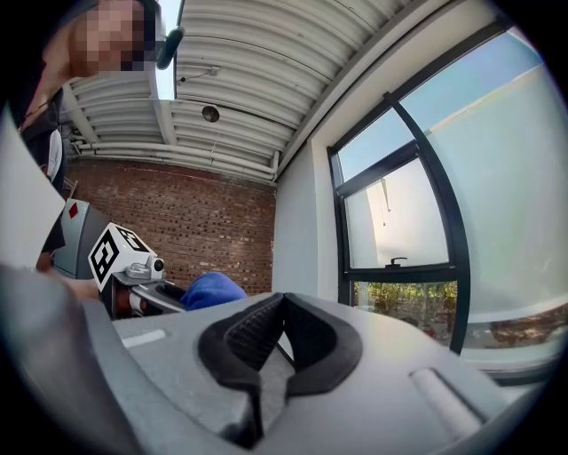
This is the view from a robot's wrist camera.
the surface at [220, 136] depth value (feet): 5.4
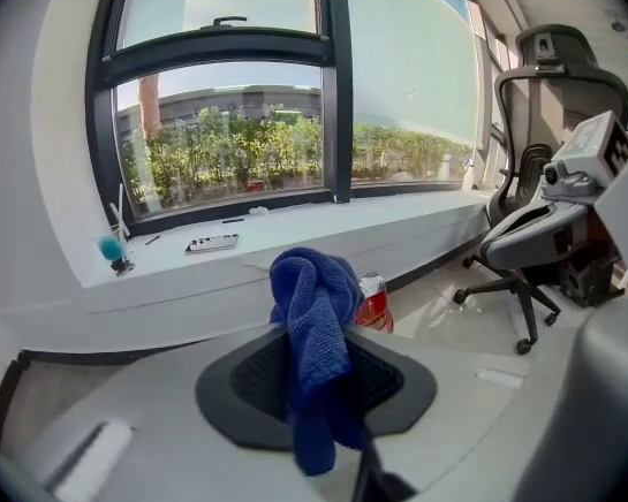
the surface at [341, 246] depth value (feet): 1.8
